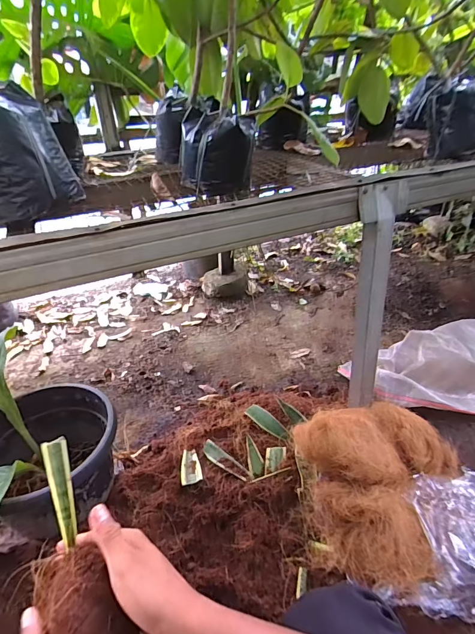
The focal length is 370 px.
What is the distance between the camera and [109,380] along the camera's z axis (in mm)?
1353

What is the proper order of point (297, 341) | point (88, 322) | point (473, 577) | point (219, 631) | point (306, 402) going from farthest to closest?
point (88, 322), point (297, 341), point (306, 402), point (473, 577), point (219, 631)

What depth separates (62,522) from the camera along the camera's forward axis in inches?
14.68

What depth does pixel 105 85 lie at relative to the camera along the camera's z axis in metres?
1.529

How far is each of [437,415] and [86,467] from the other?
40.09 inches

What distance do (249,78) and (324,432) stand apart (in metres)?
1.703

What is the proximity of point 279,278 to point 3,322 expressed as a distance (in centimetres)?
132.7

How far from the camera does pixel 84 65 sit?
57.60 inches

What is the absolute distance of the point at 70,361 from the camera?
145.1cm

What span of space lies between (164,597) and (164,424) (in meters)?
0.860

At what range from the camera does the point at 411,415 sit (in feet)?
3.006

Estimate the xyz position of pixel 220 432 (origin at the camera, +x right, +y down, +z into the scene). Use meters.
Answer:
(-0.049, 0.330, 1.047)

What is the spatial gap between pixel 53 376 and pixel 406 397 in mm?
1245

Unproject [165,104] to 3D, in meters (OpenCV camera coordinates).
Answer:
(-0.200, -0.595, 1.024)

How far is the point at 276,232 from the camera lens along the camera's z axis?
2.427 ft

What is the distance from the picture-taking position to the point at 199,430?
108.3cm

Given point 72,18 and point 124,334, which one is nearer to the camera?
point 72,18

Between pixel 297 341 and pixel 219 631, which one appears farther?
pixel 297 341

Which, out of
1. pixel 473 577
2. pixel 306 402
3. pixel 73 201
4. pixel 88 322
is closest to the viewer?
pixel 73 201

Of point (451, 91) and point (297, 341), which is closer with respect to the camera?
point (451, 91)

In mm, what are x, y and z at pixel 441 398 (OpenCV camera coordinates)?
(637, 255, 1143)

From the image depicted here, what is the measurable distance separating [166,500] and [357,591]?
583mm

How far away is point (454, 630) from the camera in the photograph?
27.29 inches
